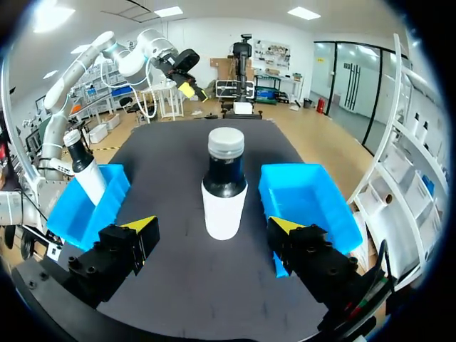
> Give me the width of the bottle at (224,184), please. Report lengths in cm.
About 6.0 cm.
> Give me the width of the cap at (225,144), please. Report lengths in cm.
About 3.9 cm.
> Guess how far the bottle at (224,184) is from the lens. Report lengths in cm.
Approximately 18.4 cm.
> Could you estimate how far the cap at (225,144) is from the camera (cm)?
Looks like 15.6 cm.
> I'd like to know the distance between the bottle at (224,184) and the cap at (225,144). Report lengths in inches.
They're about 2.1 in apart.
